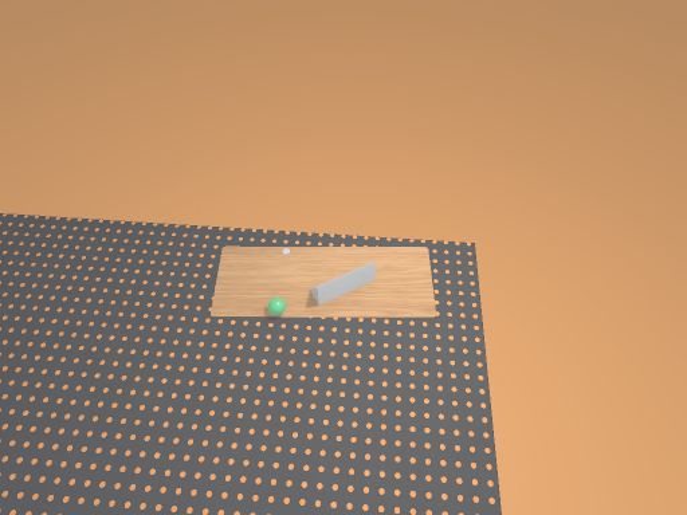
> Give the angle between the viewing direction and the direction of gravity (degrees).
33°
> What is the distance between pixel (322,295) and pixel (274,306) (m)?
0.117m
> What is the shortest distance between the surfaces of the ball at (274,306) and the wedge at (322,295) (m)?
0.073m
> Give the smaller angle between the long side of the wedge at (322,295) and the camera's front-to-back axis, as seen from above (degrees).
63°
